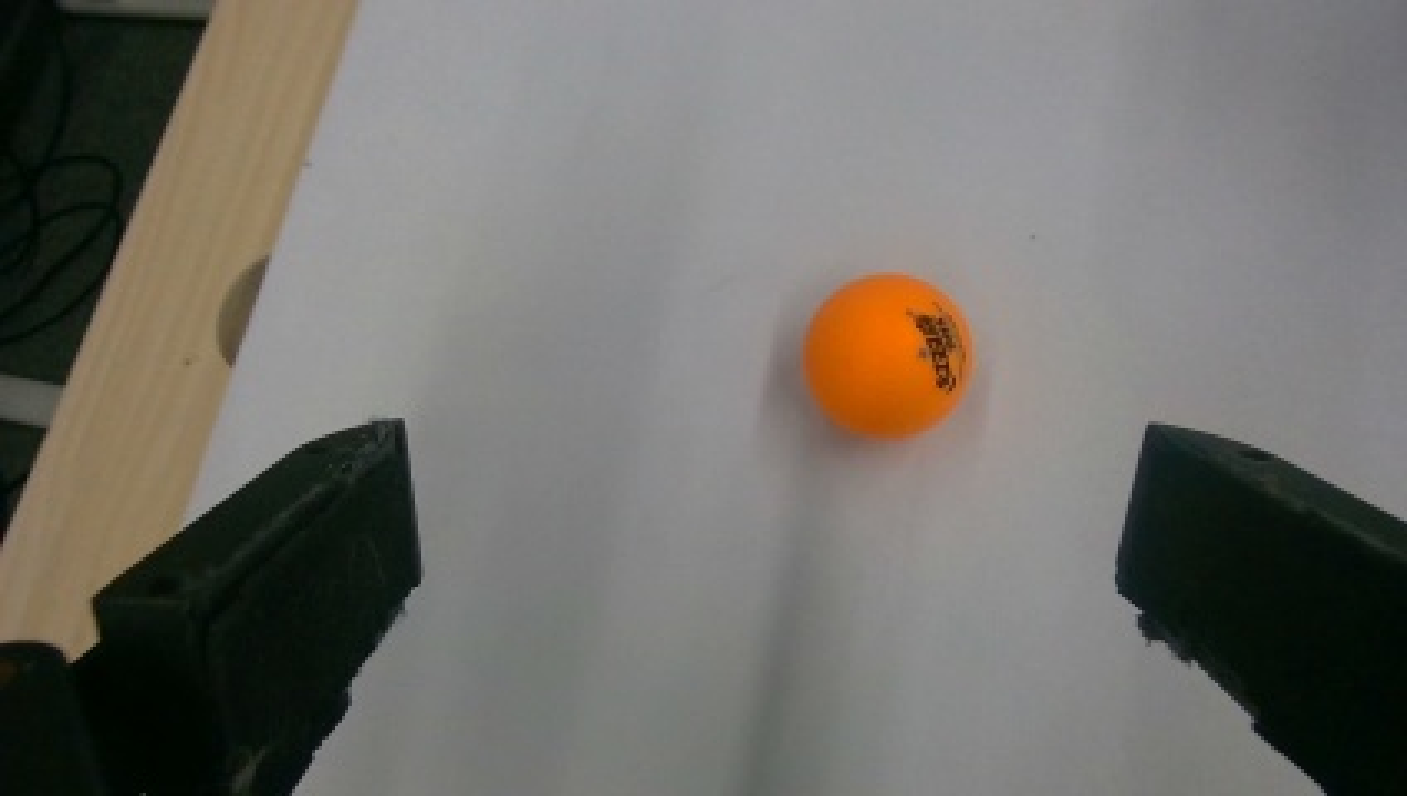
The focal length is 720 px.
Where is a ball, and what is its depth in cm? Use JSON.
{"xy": [890, 356], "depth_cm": 15.9}
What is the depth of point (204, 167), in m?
0.295
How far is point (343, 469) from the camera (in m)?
0.073
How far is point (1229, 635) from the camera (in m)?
0.072
